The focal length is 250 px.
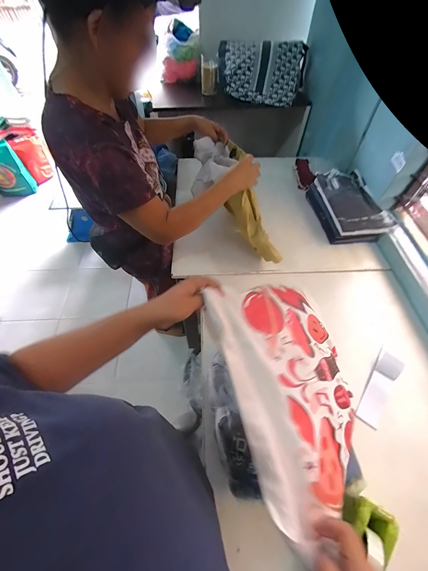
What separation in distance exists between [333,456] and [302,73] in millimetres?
1623

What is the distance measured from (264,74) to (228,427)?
1.45 meters

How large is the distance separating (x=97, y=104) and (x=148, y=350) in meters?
1.18

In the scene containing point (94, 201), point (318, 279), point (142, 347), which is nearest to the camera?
point (94, 201)

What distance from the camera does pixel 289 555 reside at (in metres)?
0.49

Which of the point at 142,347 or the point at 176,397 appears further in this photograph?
the point at 142,347

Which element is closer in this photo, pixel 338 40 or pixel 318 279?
pixel 318 279

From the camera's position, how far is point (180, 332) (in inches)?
57.10

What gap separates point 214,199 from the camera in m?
0.63

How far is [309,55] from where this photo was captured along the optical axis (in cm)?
120.1

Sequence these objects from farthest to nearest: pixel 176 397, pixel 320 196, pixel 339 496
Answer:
pixel 176 397
pixel 320 196
pixel 339 496

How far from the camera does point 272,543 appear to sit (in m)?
0.50

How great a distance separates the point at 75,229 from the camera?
5.792 feet

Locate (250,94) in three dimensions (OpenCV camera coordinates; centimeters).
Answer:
(17.6, -92.9, 119.9)

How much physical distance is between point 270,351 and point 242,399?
0.317 ft

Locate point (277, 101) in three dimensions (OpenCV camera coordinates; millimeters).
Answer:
(311, -898, 1202)

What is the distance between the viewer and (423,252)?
845mm

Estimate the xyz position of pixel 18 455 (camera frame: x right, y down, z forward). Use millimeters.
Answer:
(-138, 120, 174)

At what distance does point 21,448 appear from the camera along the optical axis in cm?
17.8

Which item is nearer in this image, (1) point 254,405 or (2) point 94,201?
(1) point 254,405

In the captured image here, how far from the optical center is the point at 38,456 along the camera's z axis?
7.08 inches

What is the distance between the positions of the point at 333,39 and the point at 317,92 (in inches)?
7.57

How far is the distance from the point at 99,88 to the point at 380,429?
0.98m
